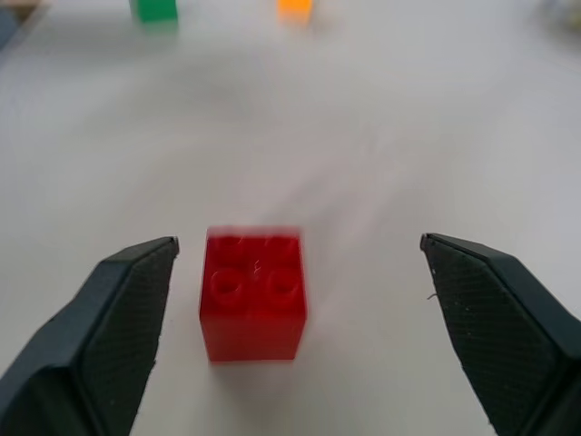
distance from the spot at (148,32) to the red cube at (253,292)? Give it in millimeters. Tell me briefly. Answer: The distance from the spot at (148,32) to the red cube at (253,292) is 273 mm.
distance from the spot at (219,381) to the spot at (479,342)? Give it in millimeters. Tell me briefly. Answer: The distance from the spot at (219,381) to the spot at (479,342) is 86 mm.
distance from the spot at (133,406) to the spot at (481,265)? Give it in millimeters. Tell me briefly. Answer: The distance from the spot at (133,406) to the spot at (481,265) is 77 mm.
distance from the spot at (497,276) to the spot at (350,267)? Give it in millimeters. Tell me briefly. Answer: The distance from the spot at (497,276) to the spot at (350,267) is 83 mm.
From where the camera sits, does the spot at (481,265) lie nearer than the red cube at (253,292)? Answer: yes
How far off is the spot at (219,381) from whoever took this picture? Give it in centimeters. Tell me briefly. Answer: From the viewpoint of this photo, the spot at (219,381) is 12.4 cm away.
